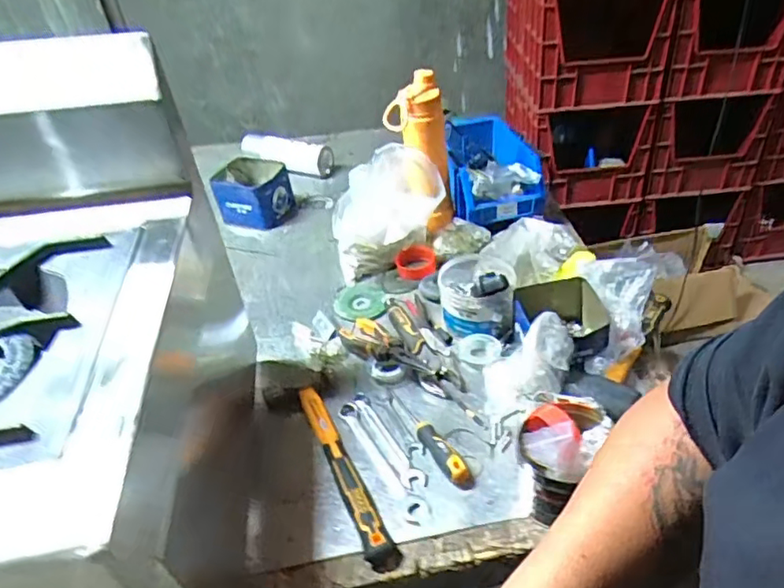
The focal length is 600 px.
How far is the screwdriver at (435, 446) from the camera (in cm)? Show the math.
Edge pixels: (389, 391), (470, 487)
Real size across the line of sight ~ 16.2 cm
Size in pixels = sqrt((470 - 389)**2 + (487 - 391)**2) = 126 px
Distance = focal length * real size / size in pixels = 600 * 16.2 / 126 = 77.1 cm
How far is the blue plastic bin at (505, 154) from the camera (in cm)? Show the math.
Edge pixels: (495, 116), (495, 231)
Real size across the line of sight ~ 22.5 cm
Size in pixels = 231 - 116 = 115 px
Distance = focal length * real size / size in pixels = 600 * 22.5 / 115 = 117.4 cm
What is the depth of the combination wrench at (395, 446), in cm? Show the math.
Edge pixels: (353, 397), (423, 487)
Real size across the line of sight ~ 14.8 cm
Size in pixels = sqrt((423 - 353)**2 + (487 - 397)**2) = 114 px
Distance = focal length * real size / size in pixels = 600 * 14.8 / 114 = 77.9 cm
